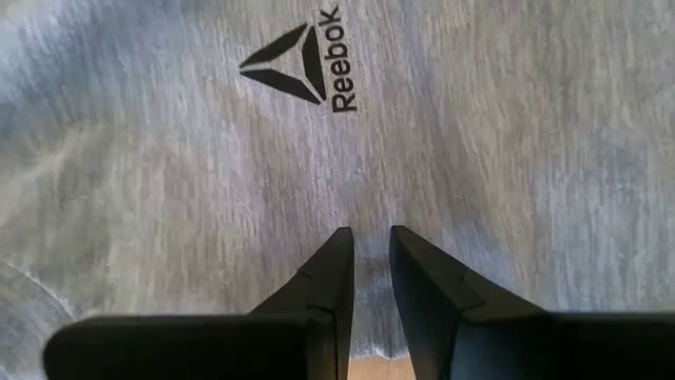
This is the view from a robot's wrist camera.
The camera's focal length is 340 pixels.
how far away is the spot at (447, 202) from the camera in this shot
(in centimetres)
Somewhere near 11.0cm.
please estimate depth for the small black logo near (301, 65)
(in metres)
0.113m.
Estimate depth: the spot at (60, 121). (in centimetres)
11.2cm from the camera.
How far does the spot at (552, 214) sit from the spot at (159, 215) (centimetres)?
Just about 12.6cm.
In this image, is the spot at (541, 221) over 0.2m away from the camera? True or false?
false
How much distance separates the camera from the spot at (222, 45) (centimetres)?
Roughly 11.4cm.
